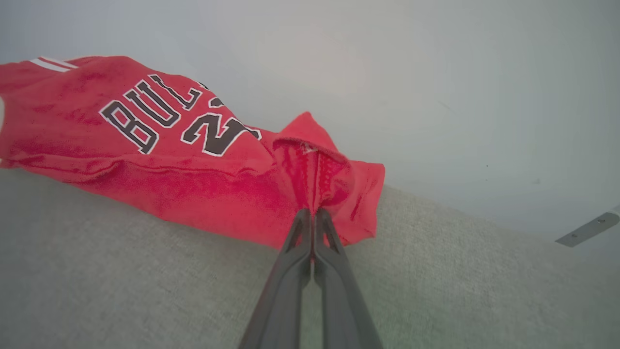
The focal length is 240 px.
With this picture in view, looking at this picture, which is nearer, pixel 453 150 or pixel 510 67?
pixel 510 67

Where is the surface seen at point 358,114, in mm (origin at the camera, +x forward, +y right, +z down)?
(341, 71, -87)

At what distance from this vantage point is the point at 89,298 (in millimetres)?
156

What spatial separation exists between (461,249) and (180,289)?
0.23 m

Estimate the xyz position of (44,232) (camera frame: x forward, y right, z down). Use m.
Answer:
(0.185, -0.219, 0.047)

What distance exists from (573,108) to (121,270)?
0.46 meters

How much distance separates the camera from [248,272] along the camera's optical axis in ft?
0.58

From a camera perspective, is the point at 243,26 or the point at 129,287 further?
the point at 243,26

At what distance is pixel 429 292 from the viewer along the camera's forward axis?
18.1cm

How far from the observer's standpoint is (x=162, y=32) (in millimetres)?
346

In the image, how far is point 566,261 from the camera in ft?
0.71

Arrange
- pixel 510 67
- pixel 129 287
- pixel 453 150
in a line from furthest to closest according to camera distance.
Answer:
pixel 453 150 → pixel 510 67 → pixel 129 287

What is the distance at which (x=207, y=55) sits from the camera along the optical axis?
35.0 cm

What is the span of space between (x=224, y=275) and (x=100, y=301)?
8.2 cm

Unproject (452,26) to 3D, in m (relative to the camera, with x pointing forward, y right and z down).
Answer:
(0.232, 0.144, -0.150)

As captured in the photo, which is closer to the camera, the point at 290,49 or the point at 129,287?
the point at 129,287

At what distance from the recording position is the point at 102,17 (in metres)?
0.36

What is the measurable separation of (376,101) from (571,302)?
0.28 metres

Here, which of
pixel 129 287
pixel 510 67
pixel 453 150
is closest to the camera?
pixel 129 287

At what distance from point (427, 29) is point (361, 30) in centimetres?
6.9

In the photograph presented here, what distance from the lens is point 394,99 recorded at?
1.007 feet

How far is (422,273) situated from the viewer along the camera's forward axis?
19.1 cm

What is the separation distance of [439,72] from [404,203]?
0.514 ft
